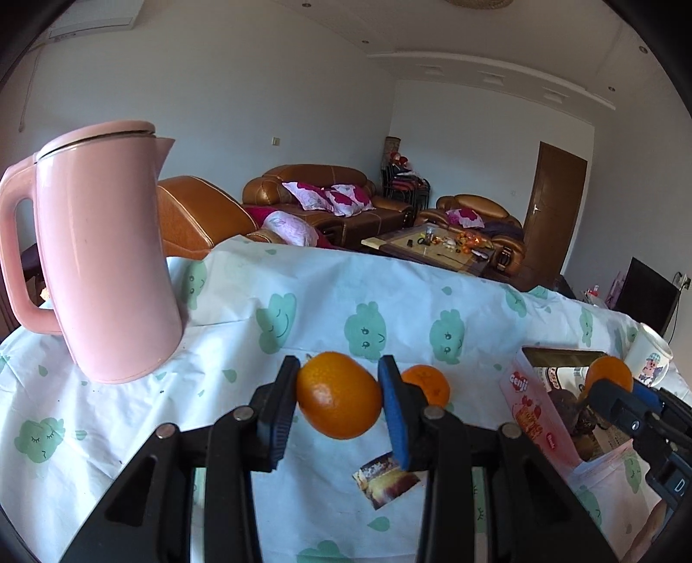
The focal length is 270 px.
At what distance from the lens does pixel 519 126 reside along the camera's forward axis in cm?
281.4

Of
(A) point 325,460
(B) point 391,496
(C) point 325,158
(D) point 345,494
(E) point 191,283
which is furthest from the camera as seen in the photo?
(C) point 325,158

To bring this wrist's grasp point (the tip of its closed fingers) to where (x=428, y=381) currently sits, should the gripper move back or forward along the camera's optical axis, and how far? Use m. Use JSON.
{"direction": "forward", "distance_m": 0.061}

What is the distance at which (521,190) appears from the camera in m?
3.21

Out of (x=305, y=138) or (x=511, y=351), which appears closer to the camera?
(x=511, y=351)

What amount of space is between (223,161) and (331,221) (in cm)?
118.7

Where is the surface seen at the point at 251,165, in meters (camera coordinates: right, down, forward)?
(-0.868, -1.316, 2.330)

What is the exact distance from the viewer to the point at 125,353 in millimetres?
172

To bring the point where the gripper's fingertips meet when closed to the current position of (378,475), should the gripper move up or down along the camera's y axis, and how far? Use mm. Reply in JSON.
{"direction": "down", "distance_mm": 67}

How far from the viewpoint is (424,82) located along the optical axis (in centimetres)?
332.8

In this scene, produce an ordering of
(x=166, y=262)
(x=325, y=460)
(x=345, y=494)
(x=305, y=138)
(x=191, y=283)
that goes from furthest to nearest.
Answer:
(x=305, y=138), (x=191, y=283), (x=166, y=262), (x=325, y=460), (x=345, y=494)

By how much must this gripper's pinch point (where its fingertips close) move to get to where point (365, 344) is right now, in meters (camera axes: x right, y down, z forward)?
(0.028, 0.014, 0.136)

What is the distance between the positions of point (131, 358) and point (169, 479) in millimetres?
190

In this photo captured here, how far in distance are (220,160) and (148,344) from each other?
2.42 m

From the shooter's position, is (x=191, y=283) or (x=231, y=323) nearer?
(x=231, y=323)

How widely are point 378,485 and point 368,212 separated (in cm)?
301.6

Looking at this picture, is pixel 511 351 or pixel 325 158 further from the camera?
pixel 325 158

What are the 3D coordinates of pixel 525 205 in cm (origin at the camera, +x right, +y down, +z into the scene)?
(298.2, -145.5, 326.5)

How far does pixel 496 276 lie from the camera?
2817 millimetres

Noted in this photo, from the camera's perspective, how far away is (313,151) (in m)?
2.91

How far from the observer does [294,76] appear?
2.15 m

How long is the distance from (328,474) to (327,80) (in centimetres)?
369.0

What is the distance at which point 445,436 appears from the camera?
6.6 centimetres

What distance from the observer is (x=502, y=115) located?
9.484 feet

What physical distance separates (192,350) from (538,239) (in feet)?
15.42

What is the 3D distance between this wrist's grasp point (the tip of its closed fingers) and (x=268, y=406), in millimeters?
53

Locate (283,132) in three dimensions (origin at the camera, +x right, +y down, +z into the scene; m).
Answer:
(-0.593, -1.788, 2.449)
